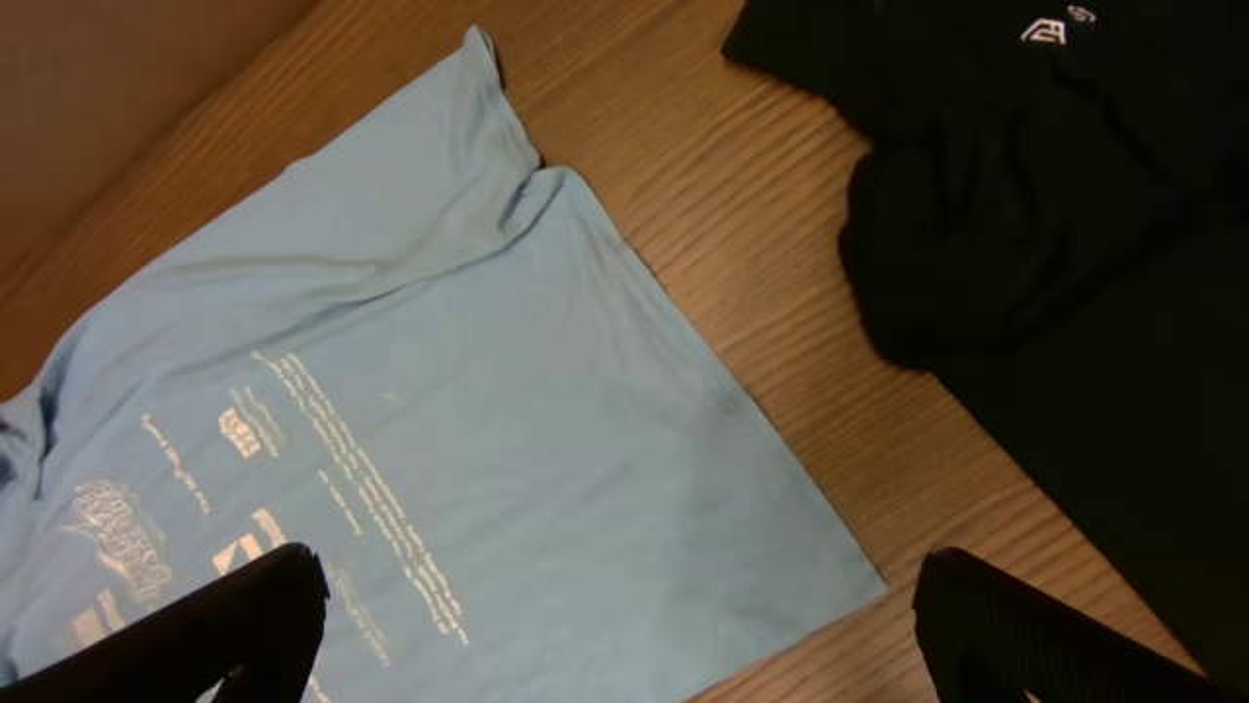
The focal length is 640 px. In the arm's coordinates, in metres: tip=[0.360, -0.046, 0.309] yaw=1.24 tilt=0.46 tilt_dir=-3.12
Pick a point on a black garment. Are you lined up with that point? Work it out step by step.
Black garment: at (1047, 256)
Where the gripper would land: (704, 403)
Gap right in the image ≈ 0.184 m
Gap up in the image ≈ 0.086 m
Image right, in the arm's axes = (cos(yaw), sin(yaw)) = (cos(1.24), sin(1.24)) = (0.325, 0.946)
Image up, in the arm's axes = (-sin(yaw), cos(yaw)) = (-0.946, 0.325)
Move = gap right × image right + gap up × image up = 0.184 × (0.325, 0.946) + 0.086 × (-0.946, 0.325) = (-0.022, 0.202) m
New position = tip + move = (0.360, -0.046) + (-0.022, 0.202) = (0.338, 0.156) m
Length of the move = √((-0.022)² + 0.202²) = 0.203 m
Lined up (within 0.02 m)? 0.203 ≥ 0.02, so no
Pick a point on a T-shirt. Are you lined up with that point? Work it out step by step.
T-shirt: at (401, 379)
Where the gripper would land: (704, 403)
Gap right in the image ≈ -0.214 m
Gap up in the image ≈ 0.011 m
Image right, in the arm's axes = (cos(yaw), sin(yaw)) = (cos(1.24), sin(1.24)) = (0.325, 0.946)
Image up, in the arm's axes = (-sin(yaw), cos(yaw)) = (-0.946, 0.325)
Move = gap right × image right + gap up × image up = -0.214 × (0.325, 0.946) + 0.011 × (-0.946, 0.325) = (-0.080, -0.199) m
New position = tip + move = (0.360, -0.046) + (-0.080, -0.199) = (0.280, -0.245) m
Length of the move = √((-0.080)² + (-0.199)²) = 0.214 m
Lined up (within 0.02 m)? 0.214 ≥ 0.02, so no
